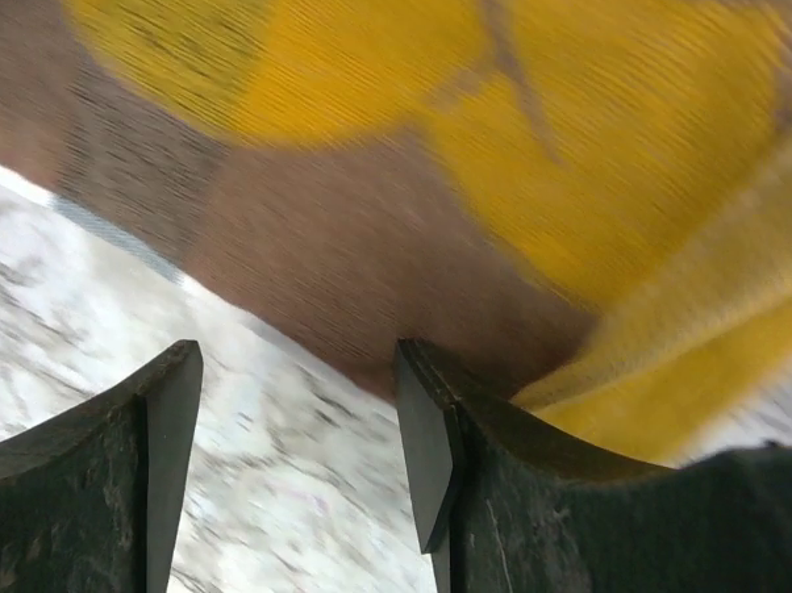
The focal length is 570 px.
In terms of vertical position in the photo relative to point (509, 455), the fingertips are further up.
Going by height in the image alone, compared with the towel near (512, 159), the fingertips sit lower.
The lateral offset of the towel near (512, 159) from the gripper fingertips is 1.8 inches to the right.
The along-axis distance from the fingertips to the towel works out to 0.6 inches.
